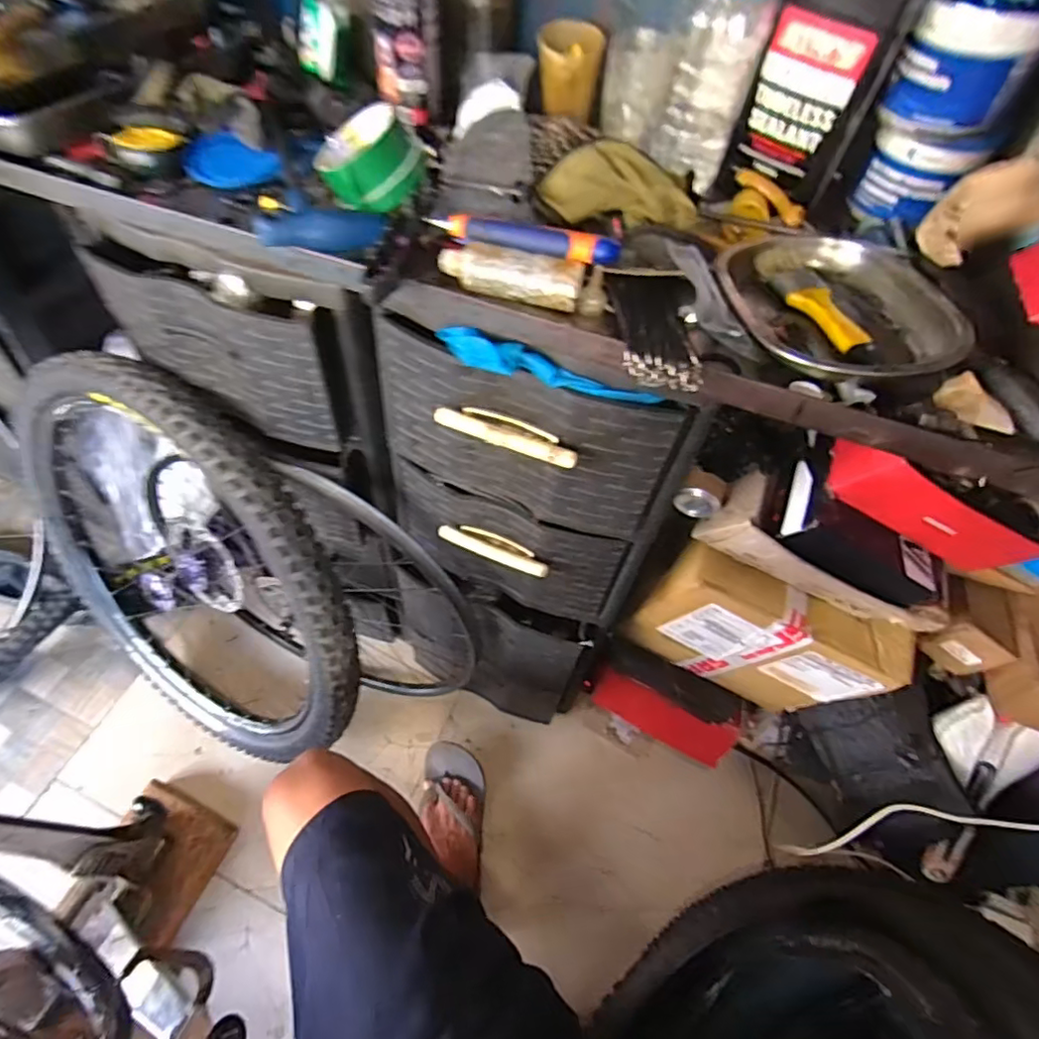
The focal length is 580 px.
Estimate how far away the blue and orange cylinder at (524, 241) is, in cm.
47.8
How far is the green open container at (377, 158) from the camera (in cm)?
52.8
